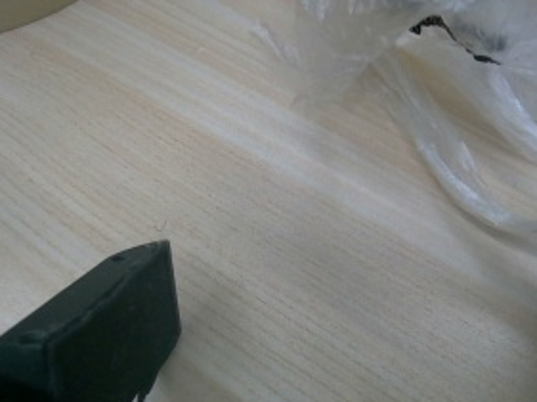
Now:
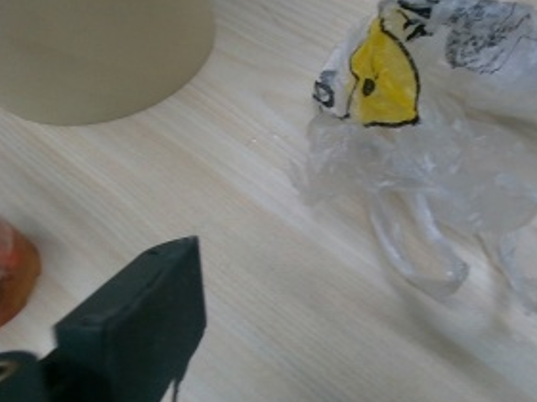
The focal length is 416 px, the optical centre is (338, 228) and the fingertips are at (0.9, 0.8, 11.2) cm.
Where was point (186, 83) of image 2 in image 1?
out of view
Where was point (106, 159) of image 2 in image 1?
out of view
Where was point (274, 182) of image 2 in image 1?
[236, 103]
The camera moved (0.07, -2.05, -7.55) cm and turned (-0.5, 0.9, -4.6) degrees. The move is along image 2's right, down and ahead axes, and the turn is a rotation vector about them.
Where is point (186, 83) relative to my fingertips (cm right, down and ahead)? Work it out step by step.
Match in image 1: out of view, so can't triangulate
Estimated depth ≈ 22.9 cm
Right of the camera = (x - centre x) · depth / focal length = (186 - 338) · 22.9 / 416 = -8.4 cm
Down from the camera = (y - centre y) · depth / focal length = (83 - 228) · 22.9 / 416 = -8.0 cm
From the fingertips = (right, down, depth) - fingertips = (-8.4, -8.0, 22.9) - (0.9, 0.8, 11.2) = (-9.3, -8.8, 11.7) cm
Is that point where the fingertips would close? no
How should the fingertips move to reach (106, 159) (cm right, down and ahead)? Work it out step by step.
Match in image 1: out of view, so can't triangulate
Estimated depth ≈ 20.5 cm
Right of the camera = (x - centre x) · depth / focal length = (106 - 338) · 20.5 / 416 = -11.4 cm
Down from the camera = (y - centre y) · depth / focal length = (159 - 228) · 20.5 / 416 = -3.4 cm
From the fingertips = (right, down, depth) - fingertips = (-11.4, -3.4, 20.5) - (0.9, 0.8, 11.2) = (-12.3, -4.2, 9.3) cm
Is that point where the fingertips would close? no
